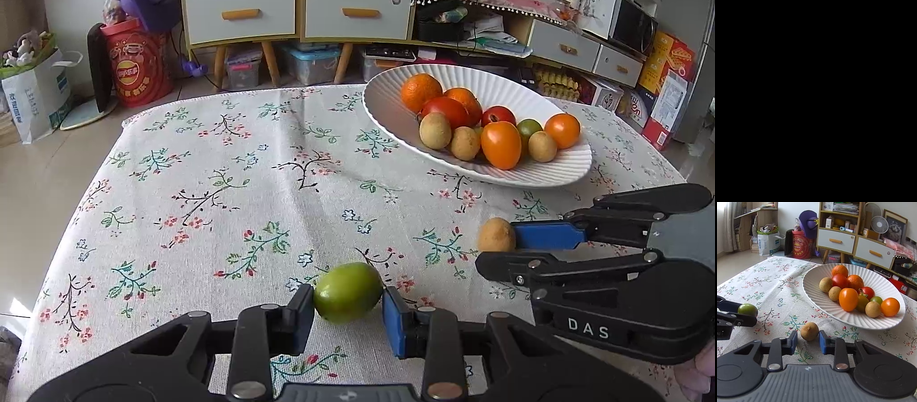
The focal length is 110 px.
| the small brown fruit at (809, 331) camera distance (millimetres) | 150 |
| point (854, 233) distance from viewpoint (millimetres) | 878 |
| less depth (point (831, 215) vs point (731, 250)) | point (831, 215) |
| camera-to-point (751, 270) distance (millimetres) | 317 |
